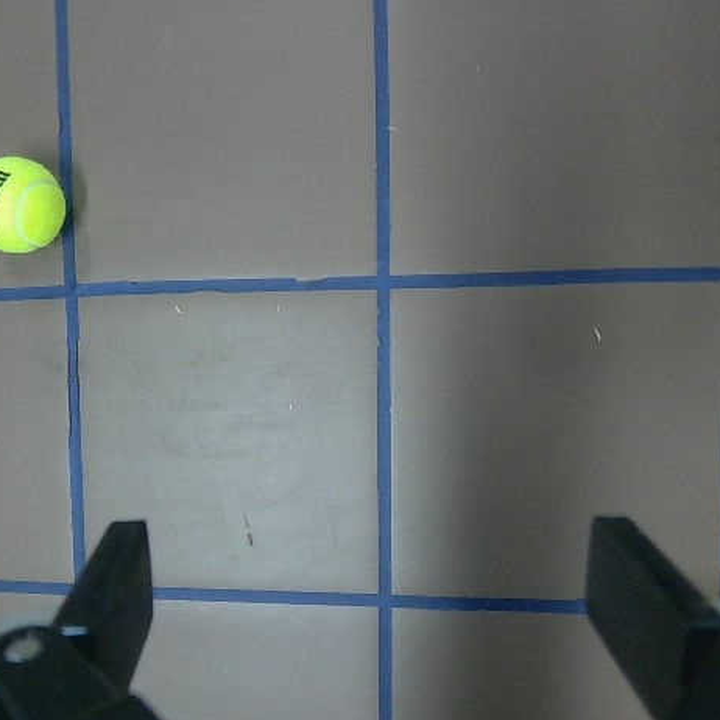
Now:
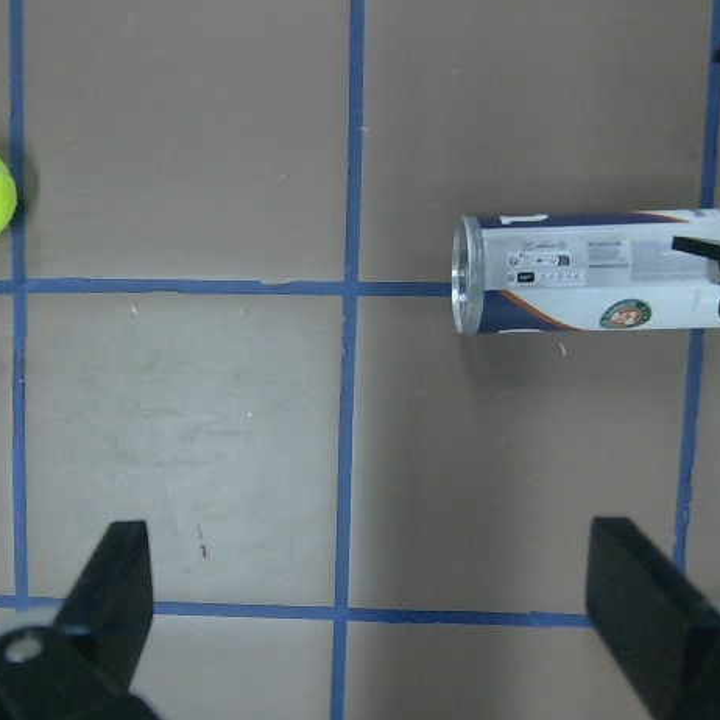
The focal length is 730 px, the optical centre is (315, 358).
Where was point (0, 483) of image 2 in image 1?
[58, 477]
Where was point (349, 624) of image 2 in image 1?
[394, 611]
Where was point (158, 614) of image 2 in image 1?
[207, 602]
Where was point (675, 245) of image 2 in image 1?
moved
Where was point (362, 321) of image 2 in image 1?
[395, 314]
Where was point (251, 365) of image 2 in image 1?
[290, 359]
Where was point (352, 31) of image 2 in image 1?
[379, 32]
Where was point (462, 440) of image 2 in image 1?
[499, 428]
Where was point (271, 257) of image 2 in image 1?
[307, 255]
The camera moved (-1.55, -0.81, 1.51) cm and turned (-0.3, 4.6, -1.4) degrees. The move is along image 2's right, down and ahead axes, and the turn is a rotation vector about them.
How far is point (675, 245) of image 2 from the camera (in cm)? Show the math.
In image 1: it moved, so can't triangulate
Depth ≈ 41.4 cm
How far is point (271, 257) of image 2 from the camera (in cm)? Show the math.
In image 1: (307, 255)
Lens distortion: small
With the camera's turn undone = (307, 255) rotated by (0.3, -4.6, 1.4) degrees = (251, 250)
Shift in x = 251 - 271 = -20 px
Pixels from centre = 251 - 315 = -64 px
Depth = (focal length × move right - pixels from centre × move ahead) / shift = (730 × (-1.55) - (-64) × 1.51) / (-20) = (-1131.5 - (-96.64)) / (-20) = -1034.86 / (-20) = 51.7 cm
